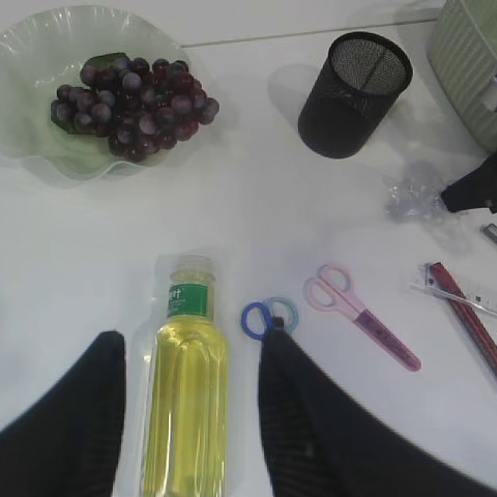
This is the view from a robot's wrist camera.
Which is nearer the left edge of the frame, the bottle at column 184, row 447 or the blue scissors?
the bottle
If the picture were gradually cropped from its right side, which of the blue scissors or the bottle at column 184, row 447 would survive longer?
the bottle
